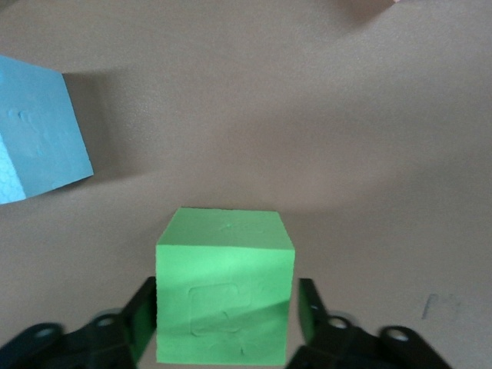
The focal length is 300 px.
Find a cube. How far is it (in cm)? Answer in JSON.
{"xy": [43, 154], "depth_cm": 13.4}
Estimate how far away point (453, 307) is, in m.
0.206
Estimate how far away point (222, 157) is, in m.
0.179
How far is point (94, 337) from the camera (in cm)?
10.1
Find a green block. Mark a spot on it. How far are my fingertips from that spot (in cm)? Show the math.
Where the fingertips would meet: at (229, 300), depth ≈ 16.4 cm
Green block: at (224, 267), depth ≈ 12.7 cm
Ahead = object depth - fingertip depth = 12.7 - 16.4 = -3.7 cm
Right of the fingertips ≈ 0.0 cm
Down from the fingertips ≈ -2.8 cm
Total distance = √(ahead² + right² + down²) = √((-3.7)² + 0.0² + (-2.8)²) = 4.6 cm
